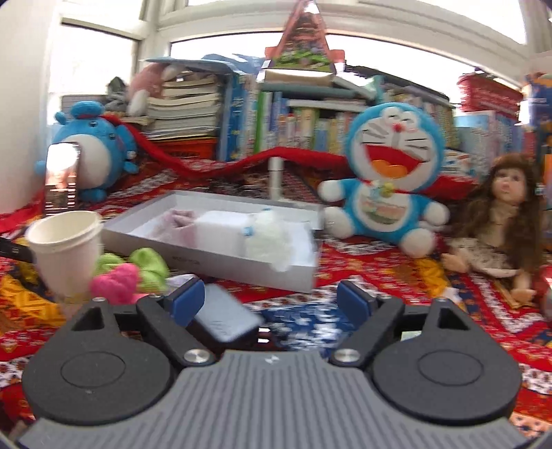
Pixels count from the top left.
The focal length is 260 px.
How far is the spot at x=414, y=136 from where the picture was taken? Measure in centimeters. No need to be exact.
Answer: Approx. 34 cm
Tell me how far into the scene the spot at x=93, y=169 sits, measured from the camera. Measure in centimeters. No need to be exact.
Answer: Approx. 48 cm
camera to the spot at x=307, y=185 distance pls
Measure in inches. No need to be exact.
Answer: Approx. 23 in
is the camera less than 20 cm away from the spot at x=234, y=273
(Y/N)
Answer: N
